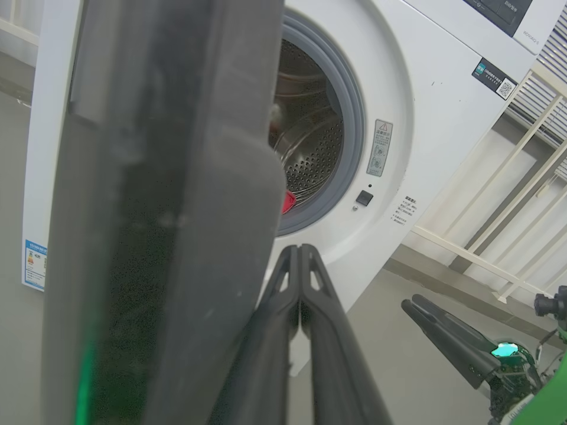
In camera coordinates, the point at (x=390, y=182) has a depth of 0.426 m.
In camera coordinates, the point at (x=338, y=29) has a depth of 0.343 m.
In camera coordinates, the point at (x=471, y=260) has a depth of 1.258 m.
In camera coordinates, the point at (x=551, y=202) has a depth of 1.116 m.
